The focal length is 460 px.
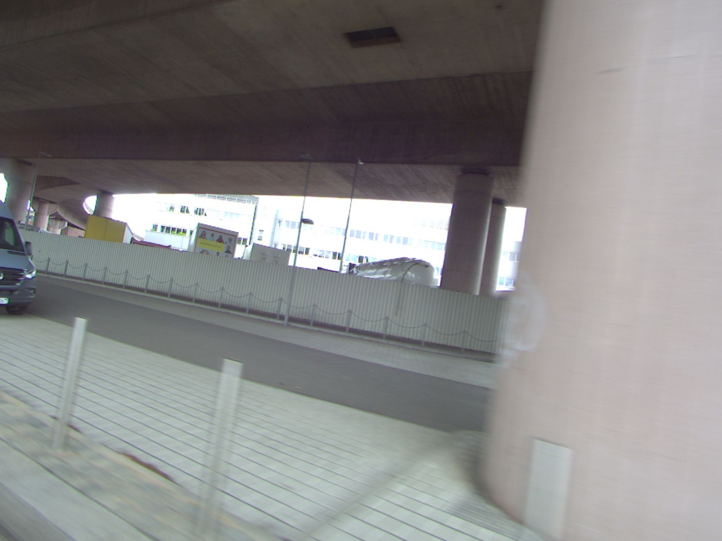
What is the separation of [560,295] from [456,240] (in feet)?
67.6

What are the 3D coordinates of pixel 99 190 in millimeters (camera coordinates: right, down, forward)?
(-29965, -8858, 51197)

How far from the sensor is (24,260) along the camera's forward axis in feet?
30.8

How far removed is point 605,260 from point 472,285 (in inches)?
805

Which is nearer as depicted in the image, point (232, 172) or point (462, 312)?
point (462, 312)

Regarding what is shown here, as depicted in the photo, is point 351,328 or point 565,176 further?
point 351,328

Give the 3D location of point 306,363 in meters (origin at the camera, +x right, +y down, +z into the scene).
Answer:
(-1.13, 1.87, 9.44)

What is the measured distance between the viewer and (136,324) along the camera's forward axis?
11.2 m

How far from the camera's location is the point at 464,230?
23365mm

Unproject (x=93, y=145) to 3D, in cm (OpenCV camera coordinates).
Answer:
(-2261, -1017, 3785)

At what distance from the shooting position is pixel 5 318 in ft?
29.6

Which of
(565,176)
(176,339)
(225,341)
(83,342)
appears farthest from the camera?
(225,341)

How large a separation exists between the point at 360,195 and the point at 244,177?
8938mm

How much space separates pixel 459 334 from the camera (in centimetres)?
2200

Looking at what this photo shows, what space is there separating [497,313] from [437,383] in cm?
1341

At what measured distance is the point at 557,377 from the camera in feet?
10.3

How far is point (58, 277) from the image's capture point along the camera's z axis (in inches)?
930

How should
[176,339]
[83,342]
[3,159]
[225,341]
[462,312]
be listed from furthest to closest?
[3,159] → [462,312] → [225,341] → [176,339] → [83,342]

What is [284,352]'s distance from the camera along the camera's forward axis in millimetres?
10744

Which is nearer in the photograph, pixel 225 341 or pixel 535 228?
pixel 535 228

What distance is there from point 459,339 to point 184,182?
28818mm

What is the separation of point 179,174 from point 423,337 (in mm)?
25369

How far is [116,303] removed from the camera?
1602 cm
